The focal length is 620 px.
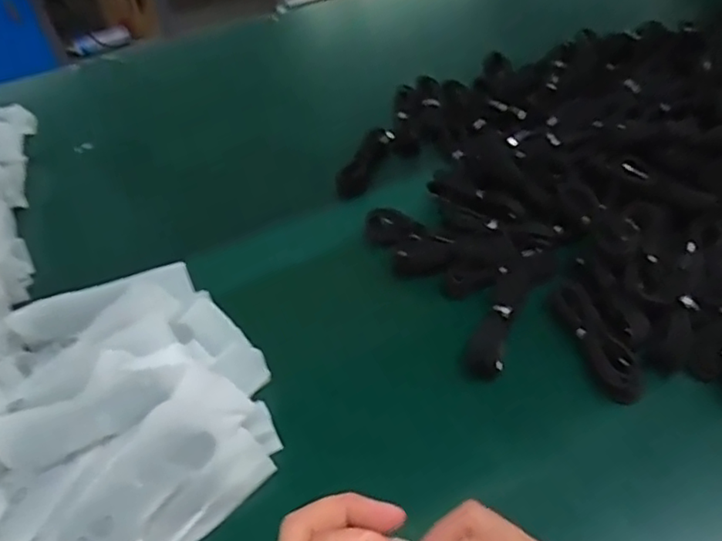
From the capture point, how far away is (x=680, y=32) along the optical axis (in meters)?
0.806

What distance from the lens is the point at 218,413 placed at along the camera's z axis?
0.445 m

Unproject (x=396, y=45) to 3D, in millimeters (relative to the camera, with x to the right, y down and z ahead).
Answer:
(117, -736, 2023)

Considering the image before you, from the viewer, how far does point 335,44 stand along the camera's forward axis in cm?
212.8

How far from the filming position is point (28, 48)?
197.4cm

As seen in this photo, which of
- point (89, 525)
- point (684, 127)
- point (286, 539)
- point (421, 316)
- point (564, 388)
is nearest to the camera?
point (286, 539)

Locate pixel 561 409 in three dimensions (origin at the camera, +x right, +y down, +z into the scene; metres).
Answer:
(0.158, 0.110, 0.490)

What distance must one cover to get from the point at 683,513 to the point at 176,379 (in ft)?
1.250

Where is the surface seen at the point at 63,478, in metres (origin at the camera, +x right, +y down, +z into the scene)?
(-0.208, 0.145, 0.433)

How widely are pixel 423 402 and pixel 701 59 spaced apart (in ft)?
2.003

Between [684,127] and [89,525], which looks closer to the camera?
[89,525]

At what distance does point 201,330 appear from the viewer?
0.541 metres

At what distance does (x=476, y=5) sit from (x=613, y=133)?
50.00 inches

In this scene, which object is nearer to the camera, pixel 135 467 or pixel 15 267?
pixel 135 467

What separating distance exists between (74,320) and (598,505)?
17.46 inches

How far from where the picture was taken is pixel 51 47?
200.3cm

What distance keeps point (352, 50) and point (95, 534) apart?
1.954 meters

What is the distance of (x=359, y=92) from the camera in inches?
87.90

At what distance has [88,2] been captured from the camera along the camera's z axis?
2186mm

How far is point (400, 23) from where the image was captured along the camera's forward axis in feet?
6.415

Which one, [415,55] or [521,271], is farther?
[415,55]

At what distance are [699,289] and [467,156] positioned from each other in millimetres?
282

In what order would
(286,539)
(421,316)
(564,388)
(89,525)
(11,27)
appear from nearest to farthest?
(286,539), (89,525), (564,388), (421,316), (11,27)
